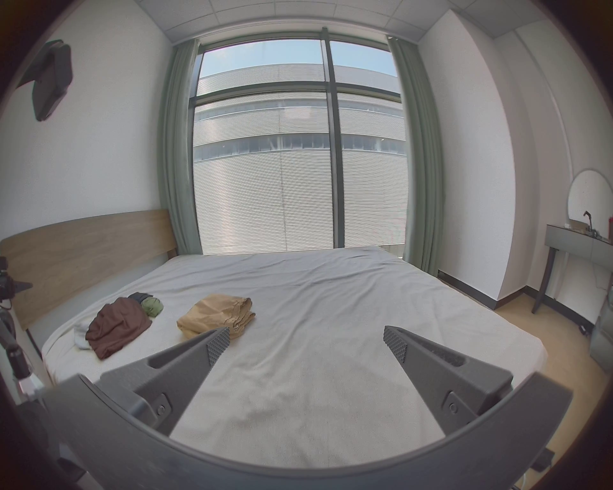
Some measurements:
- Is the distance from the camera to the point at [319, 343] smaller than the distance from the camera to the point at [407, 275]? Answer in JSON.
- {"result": true}
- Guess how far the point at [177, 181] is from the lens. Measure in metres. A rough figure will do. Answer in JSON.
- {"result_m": 1.2}
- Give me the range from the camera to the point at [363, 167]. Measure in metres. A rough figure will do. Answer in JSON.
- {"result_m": 1.4}
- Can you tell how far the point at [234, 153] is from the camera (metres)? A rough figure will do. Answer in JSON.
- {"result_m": 1.4}
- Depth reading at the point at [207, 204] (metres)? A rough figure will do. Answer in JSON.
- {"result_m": 1.4}
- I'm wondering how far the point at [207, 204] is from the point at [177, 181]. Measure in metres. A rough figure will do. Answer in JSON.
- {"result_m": 0.4}
